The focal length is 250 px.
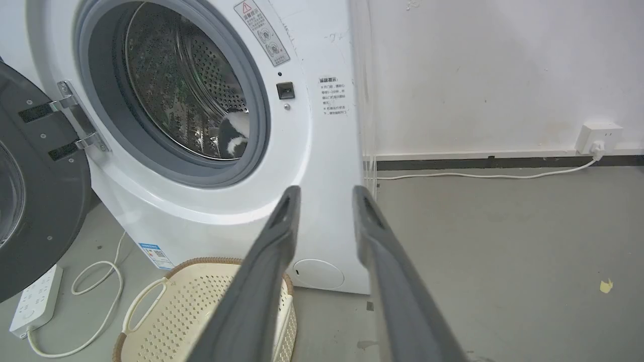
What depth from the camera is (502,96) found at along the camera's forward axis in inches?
28.75

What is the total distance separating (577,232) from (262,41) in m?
0.855

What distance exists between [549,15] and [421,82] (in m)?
0.345

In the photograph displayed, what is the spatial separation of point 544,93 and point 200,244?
3.399ft

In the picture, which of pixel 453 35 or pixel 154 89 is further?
pixel 453 35

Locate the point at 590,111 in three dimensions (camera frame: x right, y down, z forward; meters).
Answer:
(0.825, -0.203, 0.700)

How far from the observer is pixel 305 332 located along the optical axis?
530 mm

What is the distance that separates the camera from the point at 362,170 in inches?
14.21

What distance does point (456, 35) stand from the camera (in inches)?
26.45

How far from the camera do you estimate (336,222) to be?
0.430m

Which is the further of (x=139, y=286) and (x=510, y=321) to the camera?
(x=139, y=286)

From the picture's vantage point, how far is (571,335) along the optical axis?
43.4cm

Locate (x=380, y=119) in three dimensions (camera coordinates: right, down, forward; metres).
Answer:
(0.215, -0.206, 0.859)

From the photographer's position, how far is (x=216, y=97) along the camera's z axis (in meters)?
0.599

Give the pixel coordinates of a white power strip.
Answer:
(35, 301)

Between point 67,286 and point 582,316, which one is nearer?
point 582,316

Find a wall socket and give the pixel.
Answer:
(598,136)

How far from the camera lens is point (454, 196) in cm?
78.8

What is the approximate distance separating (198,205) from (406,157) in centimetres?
71.3
